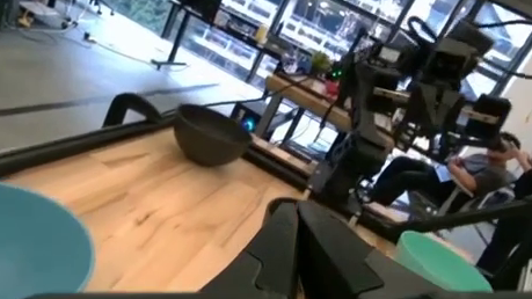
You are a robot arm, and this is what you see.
**For a 5 centimetres opening, is the black bowl narrow enough? True or false?**
false

